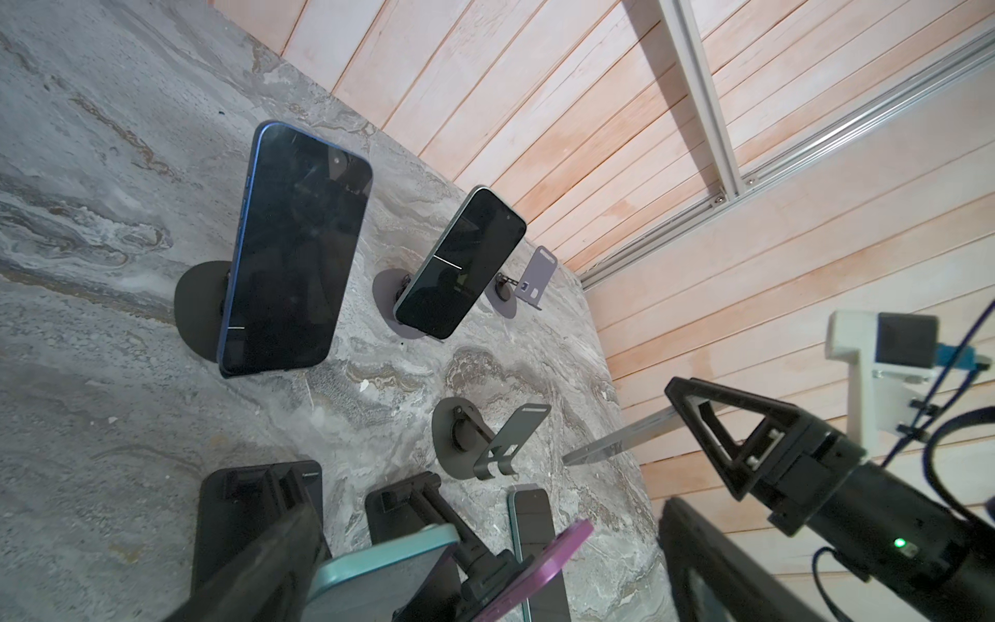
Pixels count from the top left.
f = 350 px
> how far is the blue phone at 296,248 away from the gripper tips
(Unit: mm)
188 mm
> Lateral shift needed to align the end effector with the grey stand at 535,271 (mm)?
right by 68 mm
> how far ahead along the gripper direction is the grey stand at 535,271
(Unit: mm)
422 mm
